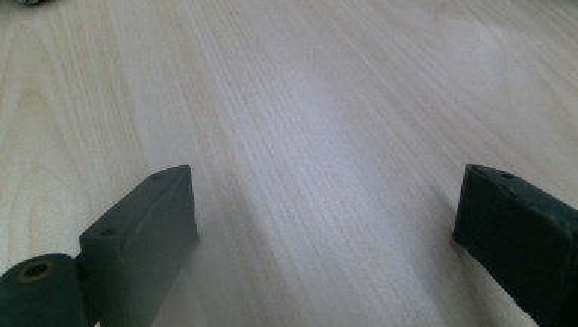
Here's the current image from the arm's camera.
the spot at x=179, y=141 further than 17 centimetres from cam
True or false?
false
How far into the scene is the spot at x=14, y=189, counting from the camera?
11.3 centimetres
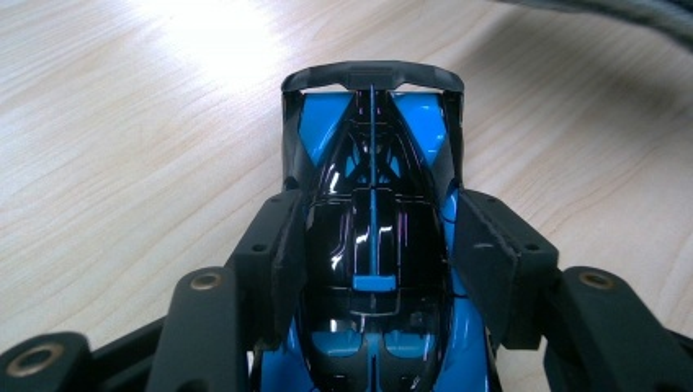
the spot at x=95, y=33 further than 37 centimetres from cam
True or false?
false
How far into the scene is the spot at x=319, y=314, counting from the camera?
8.6 centimetres
